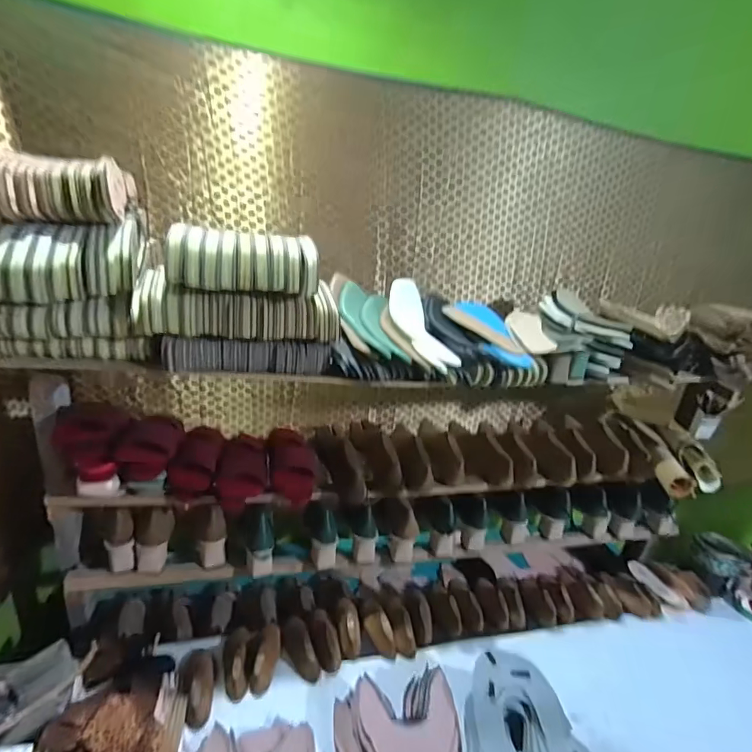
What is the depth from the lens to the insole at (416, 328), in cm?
86.9
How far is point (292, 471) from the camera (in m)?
0.908
